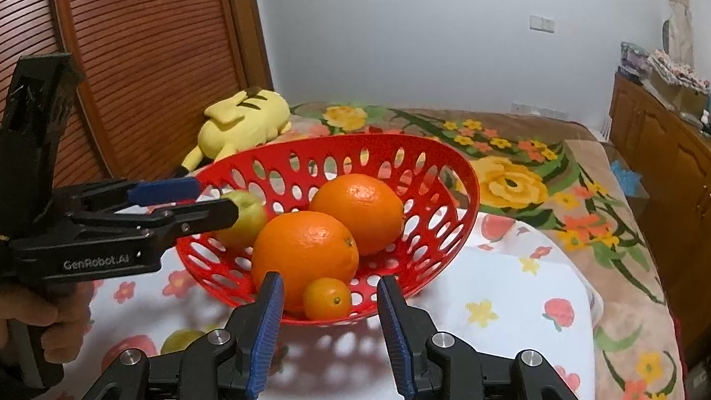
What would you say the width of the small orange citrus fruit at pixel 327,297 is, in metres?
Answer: about 0.031 m
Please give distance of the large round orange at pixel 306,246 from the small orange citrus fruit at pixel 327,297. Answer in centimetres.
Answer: about 4.5 cm
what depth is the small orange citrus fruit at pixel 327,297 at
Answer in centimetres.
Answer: about 17.9 cm
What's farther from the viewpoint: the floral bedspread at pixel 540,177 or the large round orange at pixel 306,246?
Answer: the floral bedspread
